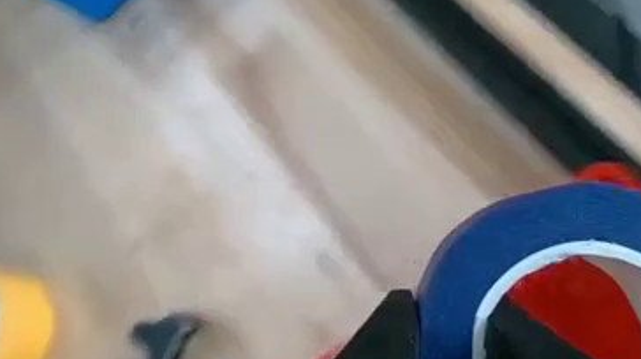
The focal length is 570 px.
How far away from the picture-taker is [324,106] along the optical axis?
0.290m

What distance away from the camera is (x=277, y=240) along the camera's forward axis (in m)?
0.274

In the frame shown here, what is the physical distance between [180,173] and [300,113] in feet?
0.232

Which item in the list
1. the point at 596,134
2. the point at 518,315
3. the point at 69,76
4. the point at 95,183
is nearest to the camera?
the point at 518,315

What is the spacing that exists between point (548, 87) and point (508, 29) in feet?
0.109

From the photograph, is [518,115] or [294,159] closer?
[518,115]

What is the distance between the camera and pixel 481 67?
26.0 centimetres

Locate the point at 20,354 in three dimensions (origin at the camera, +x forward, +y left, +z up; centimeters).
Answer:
(28.8, 14.3, -8.5)

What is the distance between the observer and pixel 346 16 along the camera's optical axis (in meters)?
0.305

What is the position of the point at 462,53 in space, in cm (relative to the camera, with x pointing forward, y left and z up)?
(26.7, -6.7, 5.9)

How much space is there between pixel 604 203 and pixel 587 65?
17.4 cm

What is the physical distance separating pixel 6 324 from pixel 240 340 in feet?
0.372

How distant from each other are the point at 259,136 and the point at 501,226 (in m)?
0.219

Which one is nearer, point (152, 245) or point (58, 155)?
point (152, 245)

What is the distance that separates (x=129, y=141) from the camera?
12.95 inches

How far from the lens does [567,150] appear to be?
23.3 cm

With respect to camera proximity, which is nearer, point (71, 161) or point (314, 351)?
point (314, 351)

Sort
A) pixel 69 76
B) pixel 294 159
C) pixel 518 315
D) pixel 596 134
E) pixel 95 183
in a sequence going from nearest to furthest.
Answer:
pixel 518 315, pixel 596 134, pixel 294 159, pixel 95 183, pixel 69 76

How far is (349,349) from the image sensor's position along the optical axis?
3.10 inches

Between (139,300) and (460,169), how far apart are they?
0.168 meters

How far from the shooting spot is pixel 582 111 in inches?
9.16

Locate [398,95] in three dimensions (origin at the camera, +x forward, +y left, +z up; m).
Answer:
(0.277, -0.039, 0.040)

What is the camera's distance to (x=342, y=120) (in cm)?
28.4
